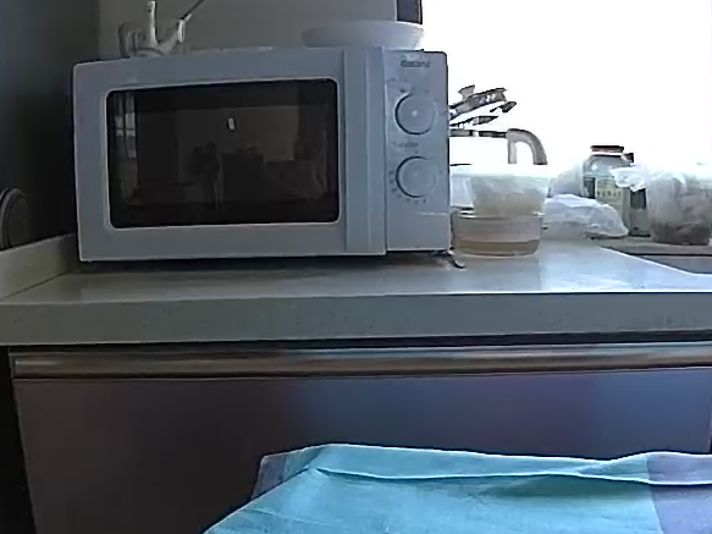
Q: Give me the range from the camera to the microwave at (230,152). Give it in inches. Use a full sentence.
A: In camera coordinates, the microwave at (230,152) has a depth of 33.5 in.
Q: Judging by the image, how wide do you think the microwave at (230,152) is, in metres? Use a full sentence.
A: The microwave at (230,152) is roughly 0.239 m across.
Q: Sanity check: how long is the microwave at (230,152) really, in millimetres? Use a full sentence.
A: In real life, the microwave at (230,152) is about 445 mm long.
